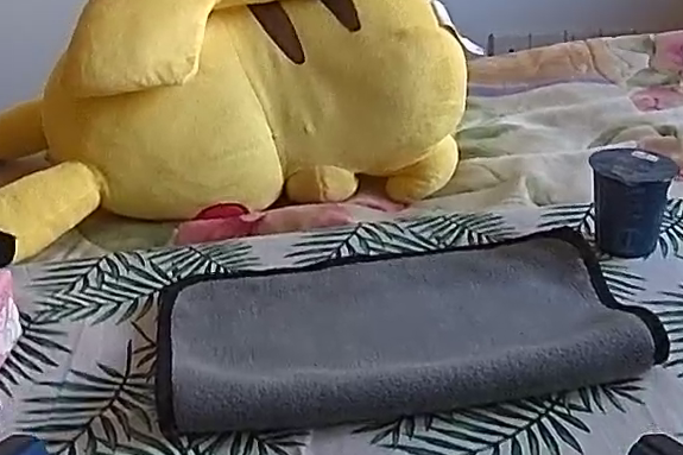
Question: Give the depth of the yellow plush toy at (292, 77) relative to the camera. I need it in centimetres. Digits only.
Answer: 77.1

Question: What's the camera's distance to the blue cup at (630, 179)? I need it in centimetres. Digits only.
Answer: 61.8

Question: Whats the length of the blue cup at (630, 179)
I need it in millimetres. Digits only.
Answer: 83

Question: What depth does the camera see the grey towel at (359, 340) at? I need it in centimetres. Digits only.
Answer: 54.0

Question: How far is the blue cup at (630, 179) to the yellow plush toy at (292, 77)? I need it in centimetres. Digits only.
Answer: 31.2

